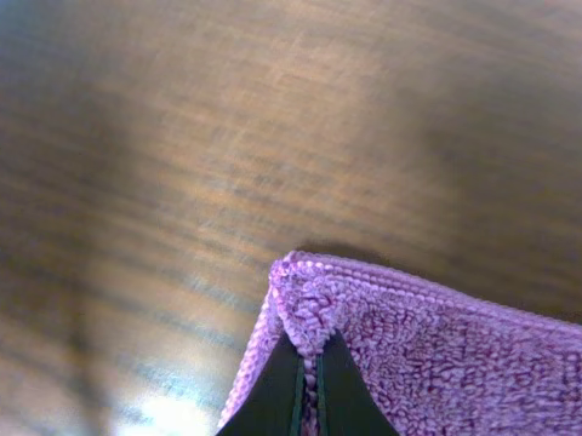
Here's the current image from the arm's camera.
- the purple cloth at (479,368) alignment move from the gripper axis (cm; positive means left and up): -4.9, -1.4
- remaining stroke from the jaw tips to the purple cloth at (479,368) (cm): 1.1
